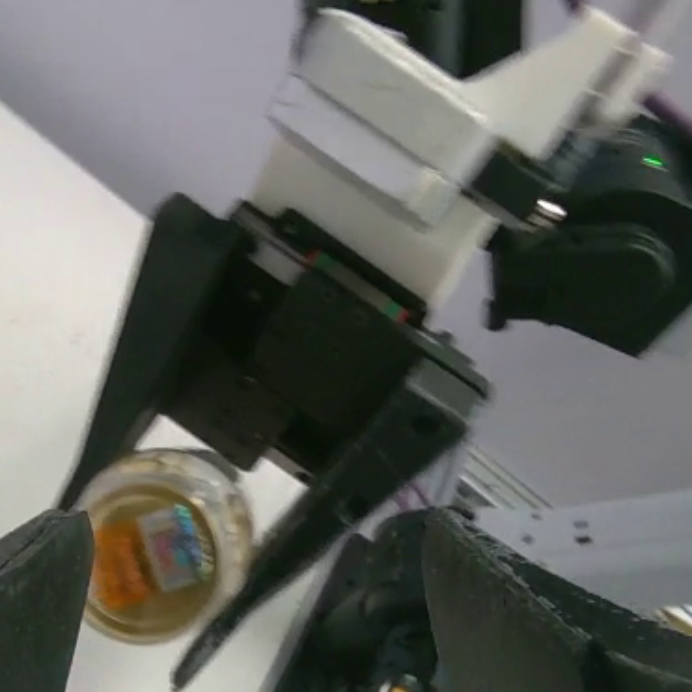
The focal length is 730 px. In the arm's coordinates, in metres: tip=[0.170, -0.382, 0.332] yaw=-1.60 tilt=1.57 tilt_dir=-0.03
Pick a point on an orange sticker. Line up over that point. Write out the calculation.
Orange sticker: pixel (122, 581)
Where the gripper would land: (189, 585)
Error right in the image ≈ -0.013 m
Error up in the image ≈ 0.001 m
Image right, in the arm's axes = (cos(yaw), sin(yaw)) = (cos(-1.60), sin(-1.60)) = (-0.029, -1.000)
Image up, in the arm's axes = (-sin(yaw), cos(yaw)) = (1.000, -0.029)
Move = error right · image right + error up · image up = -0.013 · (-0.029, -1.000) + 0.001 · (1.000, -0.029) = (0.001, 0.013) m
New position = tip + move = (0.170, -0.382) + (0.001, 0.013) = (0.171, -0.369) m
Length of the move = √(0.001² + 0.013²) = 0.013 m
Already lined up (within 0.02 m)? 0.013 < 0.02, so yes
